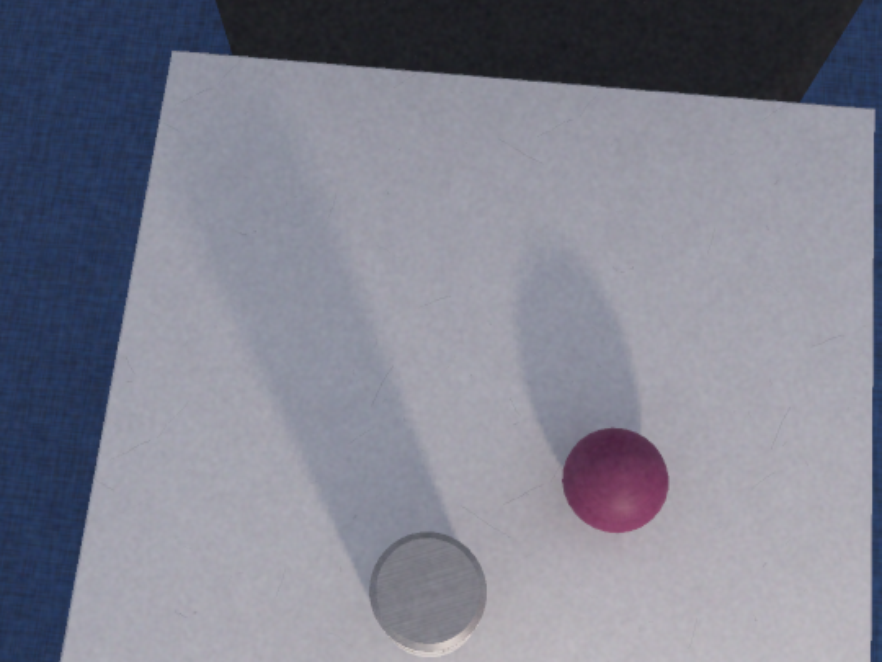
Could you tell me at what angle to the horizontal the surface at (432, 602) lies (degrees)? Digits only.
0
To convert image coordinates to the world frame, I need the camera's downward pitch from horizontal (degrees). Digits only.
74
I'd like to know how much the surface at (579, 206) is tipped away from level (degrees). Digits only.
0
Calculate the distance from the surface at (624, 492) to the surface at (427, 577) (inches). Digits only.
6
